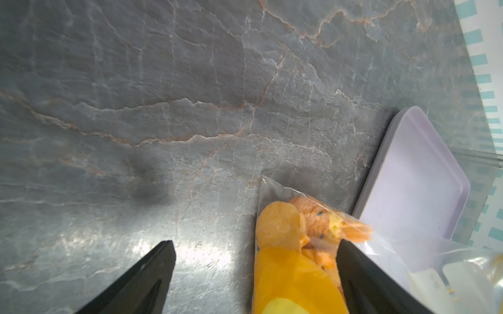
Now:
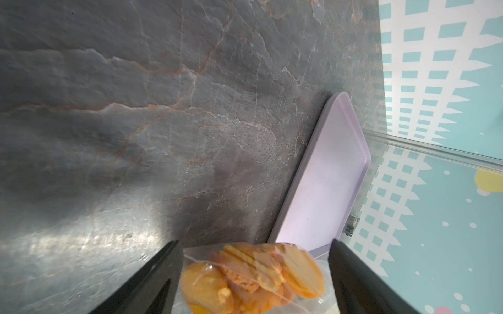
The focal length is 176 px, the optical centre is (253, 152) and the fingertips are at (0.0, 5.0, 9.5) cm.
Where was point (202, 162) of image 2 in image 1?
[259, 182]
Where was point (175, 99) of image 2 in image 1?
[238, 128]
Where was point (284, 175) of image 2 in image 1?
[344, 200]
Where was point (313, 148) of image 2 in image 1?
[378, 171]
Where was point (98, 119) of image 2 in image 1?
[185, 147]
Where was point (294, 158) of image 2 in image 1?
[355, 182]
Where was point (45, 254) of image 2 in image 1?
[147, 248]
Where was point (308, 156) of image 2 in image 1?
[372, 180]
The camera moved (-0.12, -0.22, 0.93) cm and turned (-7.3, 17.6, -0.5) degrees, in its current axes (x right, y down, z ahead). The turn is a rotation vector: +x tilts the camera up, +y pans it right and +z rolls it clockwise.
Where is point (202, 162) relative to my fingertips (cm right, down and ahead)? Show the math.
Match in image 1: (259, 182)
Lens distortion: small
Without the rotation = (259, 182) rotated by (7.3, -17.6, 0.5) degrees = (204, 160)
Shift in x = 204 - 202 = 2 px, too small to triangulate
Depth ≈ 13.1 cm
Right of the camera = (x - centre x) · depth / focal length = (202 - 253) · 13.1 / 176 = -3.8 cm
Down from the camera = (y - centre y) · depth / focal length = (162 - 152) · 13.1 / 176 = 0.7 cm
Offset = (right, down, depth) - fingertips = (-3.8, 0.7, 13.1) - (0.0, 5.0, 9.5) = (-3.8, -4.3, 3.6) cm
Is that point where the fingertips would close? no
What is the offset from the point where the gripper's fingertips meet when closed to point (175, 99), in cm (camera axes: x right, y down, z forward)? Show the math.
Match in image 1: (238, 128)
Lens distortion: small
Without the rotation = (238, 128) rotated by (7.3, -17.6, 0.5) degrees = (179, 101)
Shift in x = 179 - 175 = 4 px, too small to triangulate
Depth ≈ 10.5 cm
Right of the camera ≈ -4.7 cm
Down from the camera ≈ -3.0 cm
Offset = (right, down, depth) - fingertips = (-4.7, -3.0, 10.5) - (0.0, 5.0, 9.5) = (-4.7, -8.0, 1.0) cm
Is that point where the fingertips would close? no
